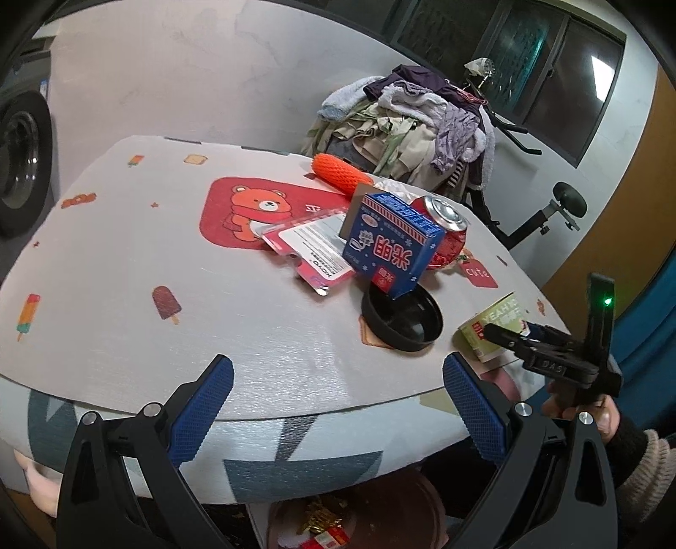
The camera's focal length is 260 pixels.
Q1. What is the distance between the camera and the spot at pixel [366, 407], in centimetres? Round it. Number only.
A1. 19

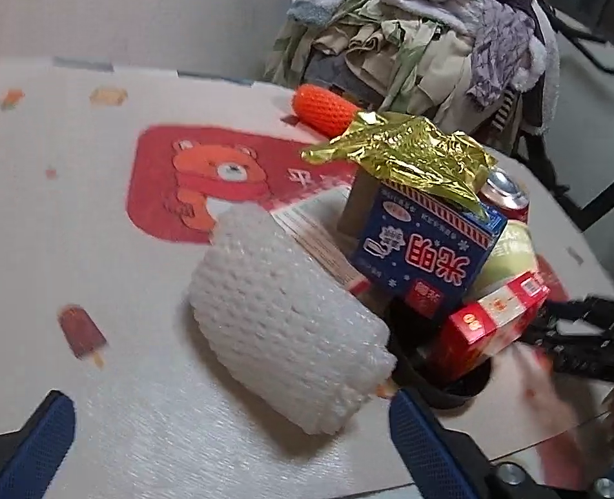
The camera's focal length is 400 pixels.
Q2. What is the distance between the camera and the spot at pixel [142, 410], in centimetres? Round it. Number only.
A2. 18

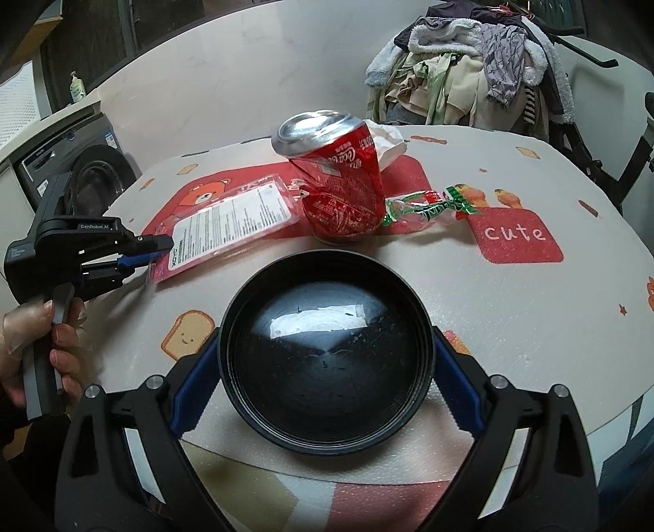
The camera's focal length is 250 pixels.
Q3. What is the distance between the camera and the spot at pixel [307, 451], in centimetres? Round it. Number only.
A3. 7

